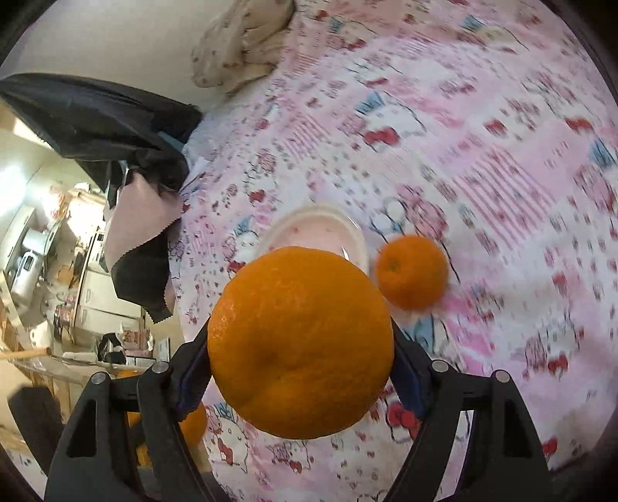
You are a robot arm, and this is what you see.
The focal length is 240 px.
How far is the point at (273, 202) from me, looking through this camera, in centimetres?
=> 43.4
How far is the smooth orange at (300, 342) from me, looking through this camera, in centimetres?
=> 7.7
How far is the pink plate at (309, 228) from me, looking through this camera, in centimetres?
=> 34.8
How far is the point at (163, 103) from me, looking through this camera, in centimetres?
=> 99.0
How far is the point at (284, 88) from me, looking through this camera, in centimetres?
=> 56.2
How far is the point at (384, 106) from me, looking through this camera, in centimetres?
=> 30.7
